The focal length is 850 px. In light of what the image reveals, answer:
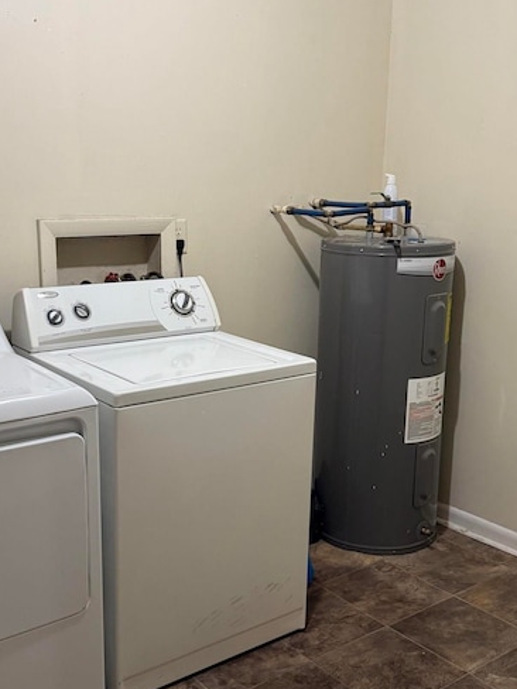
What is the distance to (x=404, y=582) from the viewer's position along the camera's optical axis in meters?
2.81

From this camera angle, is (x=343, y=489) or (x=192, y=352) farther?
(x=343, y=489)

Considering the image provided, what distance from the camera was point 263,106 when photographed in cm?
294

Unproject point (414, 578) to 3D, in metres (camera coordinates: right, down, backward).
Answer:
(0.53, 0.79, -2.84)

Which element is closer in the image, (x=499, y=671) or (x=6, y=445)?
(x=6, y=445)

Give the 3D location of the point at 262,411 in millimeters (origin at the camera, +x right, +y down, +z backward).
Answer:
(9, 179, -2250)

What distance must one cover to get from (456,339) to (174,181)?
1192 mm

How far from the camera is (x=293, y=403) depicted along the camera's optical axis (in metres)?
2.32

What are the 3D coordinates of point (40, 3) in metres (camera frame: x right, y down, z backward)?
(-0.61, -0.95, -2.41)

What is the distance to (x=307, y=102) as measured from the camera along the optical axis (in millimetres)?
3052

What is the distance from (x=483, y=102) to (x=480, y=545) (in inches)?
62.3

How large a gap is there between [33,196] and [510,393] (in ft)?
5.68

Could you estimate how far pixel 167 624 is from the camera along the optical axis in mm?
2165

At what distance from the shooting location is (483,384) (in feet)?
10.1

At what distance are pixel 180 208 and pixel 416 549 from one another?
147 centimetres

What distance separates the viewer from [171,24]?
2.68m

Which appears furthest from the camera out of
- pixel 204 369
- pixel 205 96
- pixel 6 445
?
pixel 205 96

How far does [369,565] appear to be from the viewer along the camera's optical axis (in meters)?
2.92

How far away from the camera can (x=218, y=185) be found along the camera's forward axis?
2.88 metres

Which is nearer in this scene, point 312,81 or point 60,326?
point 60,326

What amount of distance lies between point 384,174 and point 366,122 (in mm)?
222

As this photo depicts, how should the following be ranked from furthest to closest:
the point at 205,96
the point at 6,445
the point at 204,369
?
the point at 205,96 → the point at 204,369 → the point at 6,445

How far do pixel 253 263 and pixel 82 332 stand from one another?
30.9 inches
